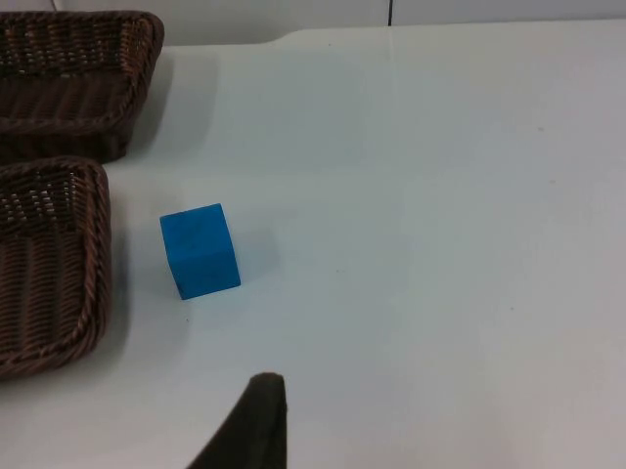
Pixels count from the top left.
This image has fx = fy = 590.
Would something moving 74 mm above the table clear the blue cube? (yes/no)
yes

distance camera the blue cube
440 mm

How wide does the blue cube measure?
48 mm

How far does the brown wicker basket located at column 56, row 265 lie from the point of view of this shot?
483 mm

